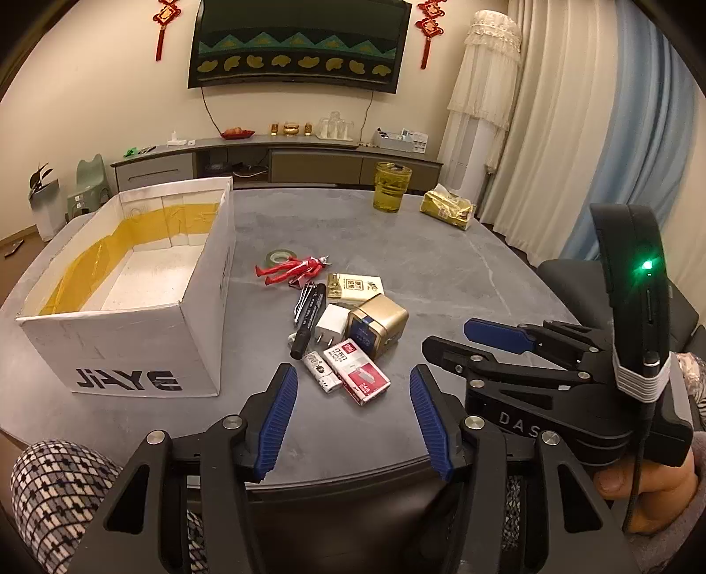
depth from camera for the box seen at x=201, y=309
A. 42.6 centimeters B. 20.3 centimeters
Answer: B. 20.3 centimeters
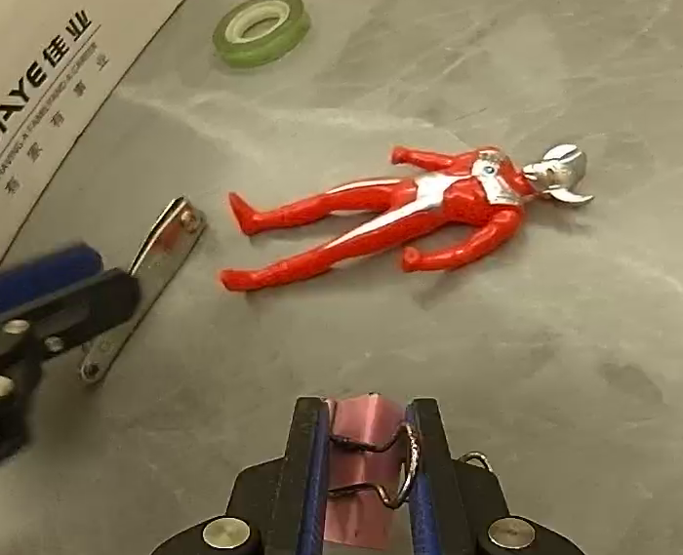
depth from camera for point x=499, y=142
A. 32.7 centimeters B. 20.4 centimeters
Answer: B. 20.4 centimeters
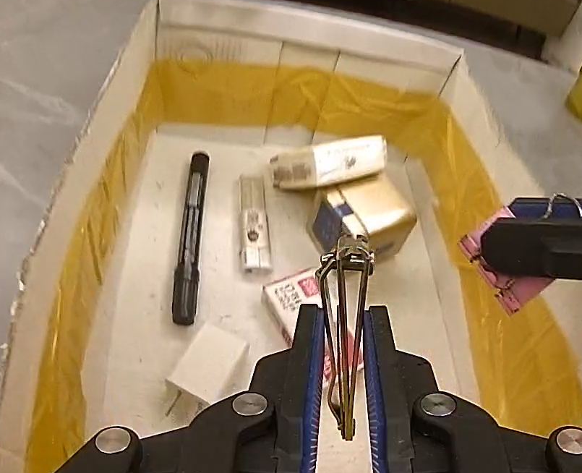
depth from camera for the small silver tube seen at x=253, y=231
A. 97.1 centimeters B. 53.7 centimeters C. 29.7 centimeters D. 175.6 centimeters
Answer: C. 29.7 centimeters
